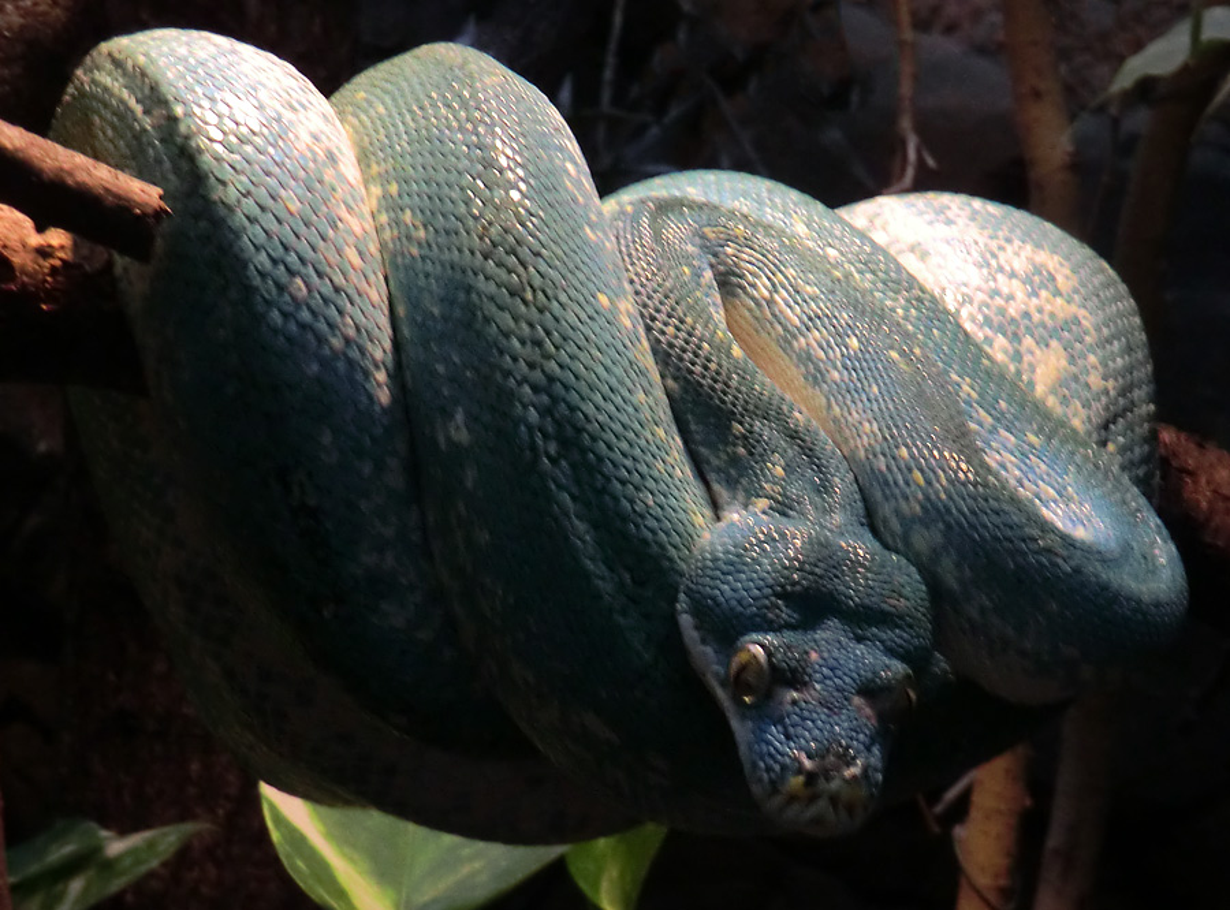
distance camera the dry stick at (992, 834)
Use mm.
307 millimetres
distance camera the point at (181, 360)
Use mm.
171 millimetres
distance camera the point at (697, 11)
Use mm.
374 millimetres
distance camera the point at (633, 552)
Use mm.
171 millimetres
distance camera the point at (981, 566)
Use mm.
176 millimetres
